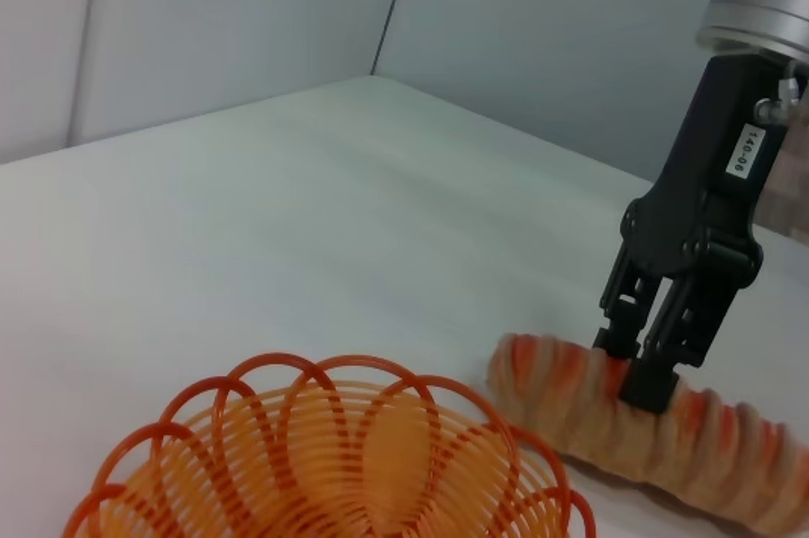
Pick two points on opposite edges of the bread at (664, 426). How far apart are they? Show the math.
True size ~ 4.3 cm
Edge pixels: (642, 481), (683, 380)
Size in pixels = sqrt((683 - 642)**2 + (481 - 380)**2) = 109 px
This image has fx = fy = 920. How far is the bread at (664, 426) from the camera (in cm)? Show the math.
Distance = focal length * true size / size in pixels = 920 * 4.3 / 109 = 36.3 cm
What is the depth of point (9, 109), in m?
0.49
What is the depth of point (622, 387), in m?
0.36
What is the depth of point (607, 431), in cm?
35.8
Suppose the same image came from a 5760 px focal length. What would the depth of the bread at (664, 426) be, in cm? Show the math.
Distance = focal length * true size / size in pixels = 5760 * 4.3 / 109 = 227.2 cm
